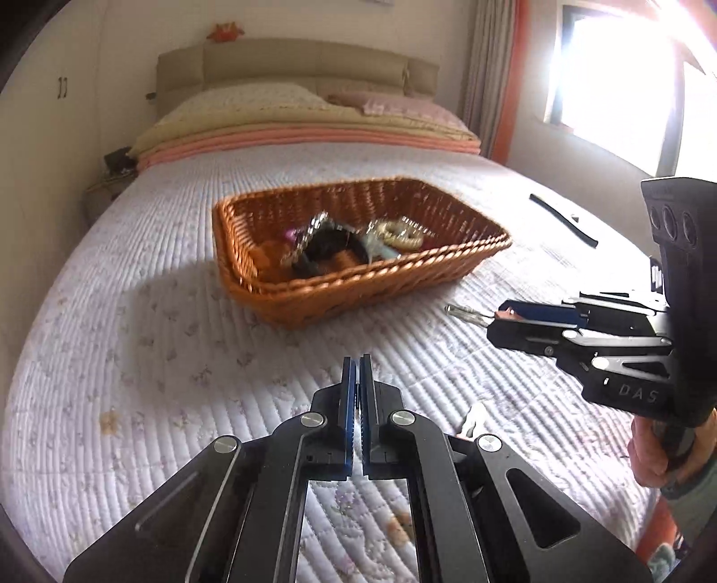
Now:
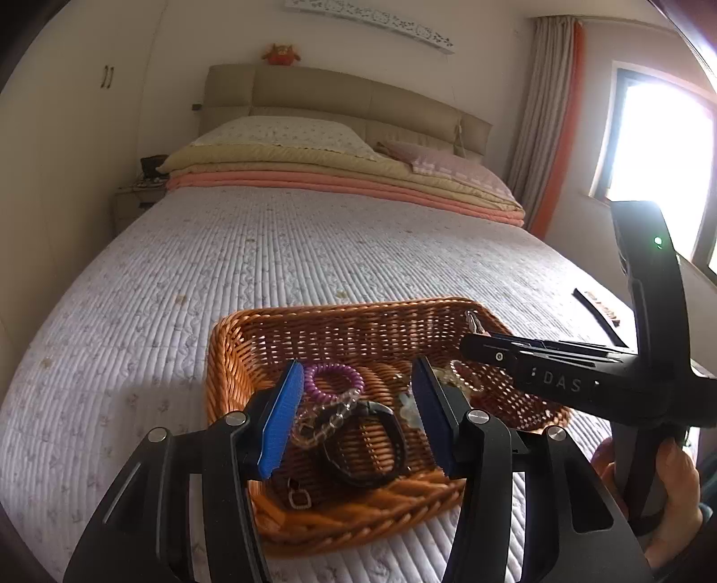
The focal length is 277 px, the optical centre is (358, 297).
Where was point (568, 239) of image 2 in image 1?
[529, 164]
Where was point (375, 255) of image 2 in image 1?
[336, 176]
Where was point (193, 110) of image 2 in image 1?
[148, 99]
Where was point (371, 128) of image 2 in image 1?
[321, 83]
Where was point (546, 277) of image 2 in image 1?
[501, 185]
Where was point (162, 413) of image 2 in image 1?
[173, 288]
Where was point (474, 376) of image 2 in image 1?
[425, 229]
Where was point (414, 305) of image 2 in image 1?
[366, 181]
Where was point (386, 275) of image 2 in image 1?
hidden
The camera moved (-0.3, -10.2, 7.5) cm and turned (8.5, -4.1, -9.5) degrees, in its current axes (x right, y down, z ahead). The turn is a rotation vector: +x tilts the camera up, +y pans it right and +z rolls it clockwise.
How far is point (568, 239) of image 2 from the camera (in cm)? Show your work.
In image 1: (529, 164)
Lens distortion: too large to triangulate
Estimated depth ≈ 157.0 cm
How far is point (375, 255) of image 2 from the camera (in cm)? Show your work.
In image 1: (336, 176)
Lens distortion: too large to triangulate
Estimated depth ≈ 54.4 cm
